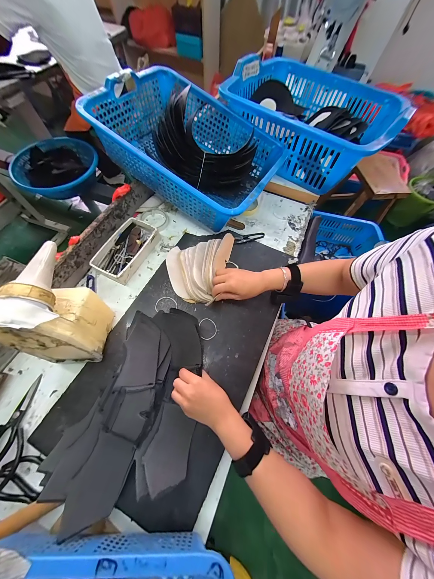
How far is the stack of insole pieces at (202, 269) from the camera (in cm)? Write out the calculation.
Opposite edges: (208, 240), (208, 305)
Physical size ≈ 17.1 cm
Size in the image = 305 - 240 = 65 px
Focal length ≈ 190 px
Distance = focal length · physical size / size in the image = 190 · 17.1 / 65 = 50.0 cm
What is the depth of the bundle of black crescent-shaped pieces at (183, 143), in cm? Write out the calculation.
Opposite edges: (161, 116), (246, 176)
Physical size ≈ 29.6 cm
Size in the image = √((246 - 161)² + (176 - 116)²) = 104 px
Distance = focal length · physical size / size in the image = 190 · 29.6 / 104 = 54.1 cm
